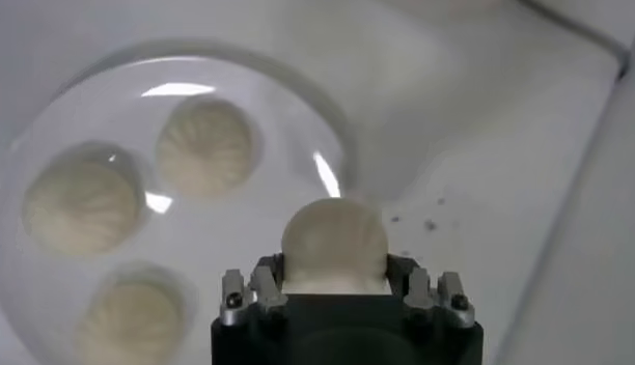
[request] Let me know the depth of the spot at pixel (113, 220).
[reply] 33.2 cm
[request] Compute the depth of the spot at pixel (359, 131) in camera coordinates.
[reply] 38.4 cm
[request] Please give distance of the spot at pixel (115, 234) from the spot at pixel (125, 195).
[reply] 4.1 cm
[request] does the spot at pixel (50, 206) sit further than 20 cm away from the lens
Return a boolean.
[reply] True
[request] The spot at pixel (115, 234) is how far from the camera?
[reply] 33.3 cm
[request] Looking at this photo, what's the depth of the spot at pixel (239, 74)?
[reply] 34.7 cm
